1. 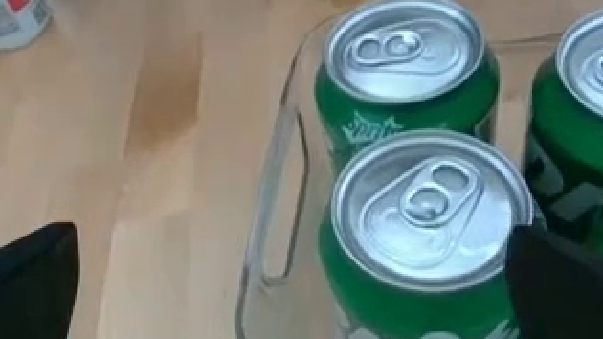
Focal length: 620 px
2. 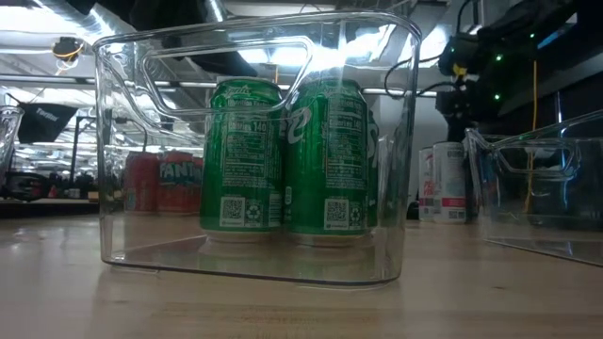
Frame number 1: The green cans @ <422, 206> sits 18.1 cm from the camera.
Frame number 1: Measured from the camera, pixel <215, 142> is 37.8 cm away.
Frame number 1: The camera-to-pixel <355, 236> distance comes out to 18.0 cm.
